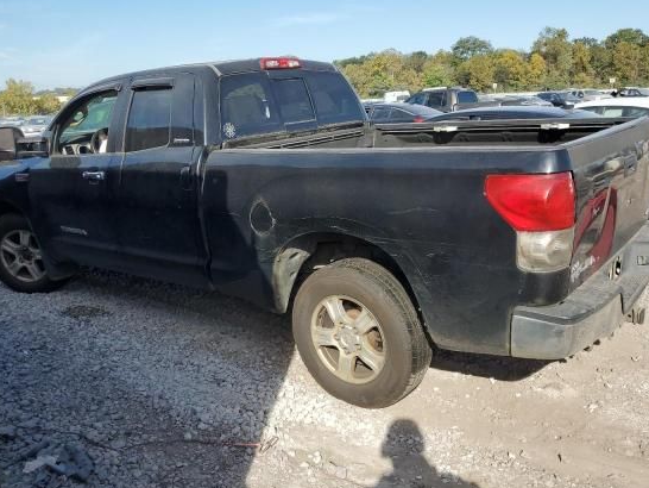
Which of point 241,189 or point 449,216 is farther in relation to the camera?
point 241,189

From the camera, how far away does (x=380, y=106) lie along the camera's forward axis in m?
16.2

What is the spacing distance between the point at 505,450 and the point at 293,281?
1554mm

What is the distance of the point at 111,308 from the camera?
5502 mm

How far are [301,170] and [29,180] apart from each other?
3.04 m

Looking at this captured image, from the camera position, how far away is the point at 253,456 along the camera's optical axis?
333 centimetres

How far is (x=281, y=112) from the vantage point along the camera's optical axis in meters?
4.74

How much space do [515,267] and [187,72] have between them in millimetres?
2703

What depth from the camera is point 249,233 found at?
389 centimetres

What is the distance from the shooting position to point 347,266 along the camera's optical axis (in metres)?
3.63

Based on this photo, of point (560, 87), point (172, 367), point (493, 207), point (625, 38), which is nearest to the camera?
point (493, 207)

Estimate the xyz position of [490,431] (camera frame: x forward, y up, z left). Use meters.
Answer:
(3.53, -1.04, -0.92)

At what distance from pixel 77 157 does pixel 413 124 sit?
2770 mm

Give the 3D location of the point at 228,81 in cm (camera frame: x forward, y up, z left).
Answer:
(437, 113, 67)

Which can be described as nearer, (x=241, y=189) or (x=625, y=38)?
(x=241, y=189)

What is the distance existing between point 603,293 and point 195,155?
8.54ft

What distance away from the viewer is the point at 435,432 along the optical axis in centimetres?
353

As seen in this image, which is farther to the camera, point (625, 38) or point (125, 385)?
point (625, 38)

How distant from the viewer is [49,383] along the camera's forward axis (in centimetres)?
409

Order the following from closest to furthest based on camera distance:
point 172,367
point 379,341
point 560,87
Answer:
point 379,341
point 172,367
point 560,87

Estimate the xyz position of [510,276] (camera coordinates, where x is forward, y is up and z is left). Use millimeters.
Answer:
(2953, -152, -869)

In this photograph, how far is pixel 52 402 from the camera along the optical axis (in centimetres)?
384

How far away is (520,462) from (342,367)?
1102 millimetres
